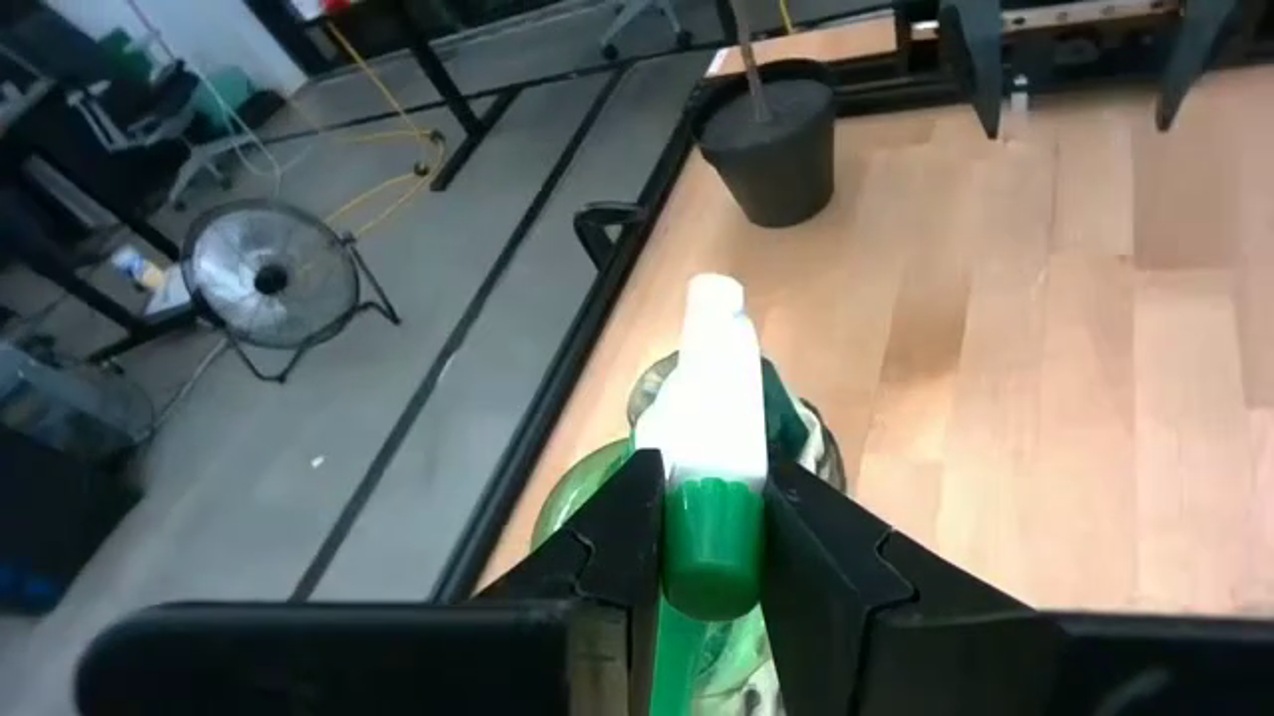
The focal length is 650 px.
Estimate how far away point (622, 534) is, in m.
0.073
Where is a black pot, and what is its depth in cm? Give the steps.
Pixel: (767, 156)
Edge pixels: (717, 168), (832, 124)
Span in pixels = √((832 − 717)² + (168 − 124)²) = 123 px
Real span ≈ 9.3 cm
Distance from the camera = focal length × real span ÷ span in pixels = 650 × 9.3 ÷ 123 = 49.1 cm
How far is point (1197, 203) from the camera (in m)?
0.421
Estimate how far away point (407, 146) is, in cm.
317.1
